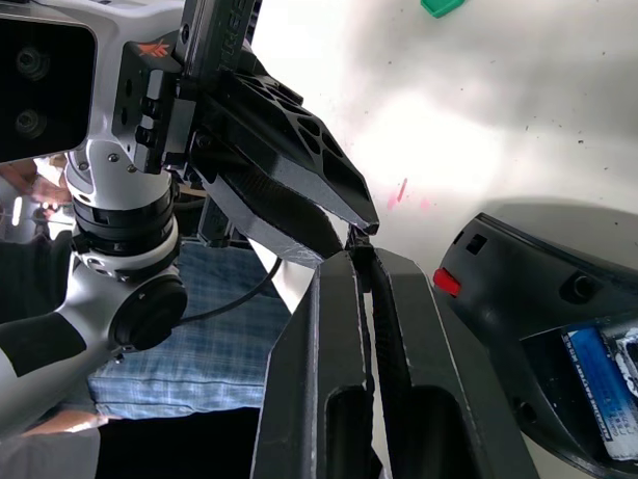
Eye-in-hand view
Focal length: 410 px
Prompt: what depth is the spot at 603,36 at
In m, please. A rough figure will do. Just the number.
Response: 0.14

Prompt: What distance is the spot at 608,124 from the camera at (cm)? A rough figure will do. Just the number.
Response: 14

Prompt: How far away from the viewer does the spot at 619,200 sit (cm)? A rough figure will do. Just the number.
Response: 13

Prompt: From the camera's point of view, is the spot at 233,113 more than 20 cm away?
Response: no

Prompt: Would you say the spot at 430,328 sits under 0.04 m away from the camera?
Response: no

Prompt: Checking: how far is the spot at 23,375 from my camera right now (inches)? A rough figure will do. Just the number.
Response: 10

